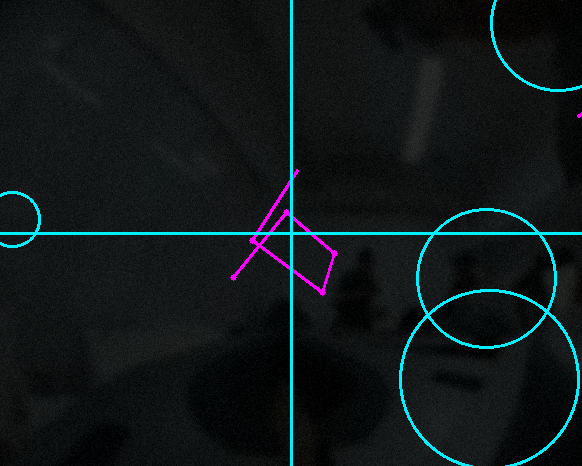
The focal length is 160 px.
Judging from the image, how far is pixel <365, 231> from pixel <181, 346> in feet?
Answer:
roughly 9.3ft
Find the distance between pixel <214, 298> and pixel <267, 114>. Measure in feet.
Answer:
roughly 7.2ft
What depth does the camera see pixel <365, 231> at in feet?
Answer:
roughly 8.9ft
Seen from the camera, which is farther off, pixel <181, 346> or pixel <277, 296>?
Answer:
pixel <277, 296>
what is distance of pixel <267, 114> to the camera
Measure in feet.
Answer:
roughly 6.1ft
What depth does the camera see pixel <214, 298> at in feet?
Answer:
roughly 4.2ft
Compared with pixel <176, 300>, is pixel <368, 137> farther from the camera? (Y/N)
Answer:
Y
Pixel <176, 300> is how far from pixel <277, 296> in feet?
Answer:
roughly 5.4ft
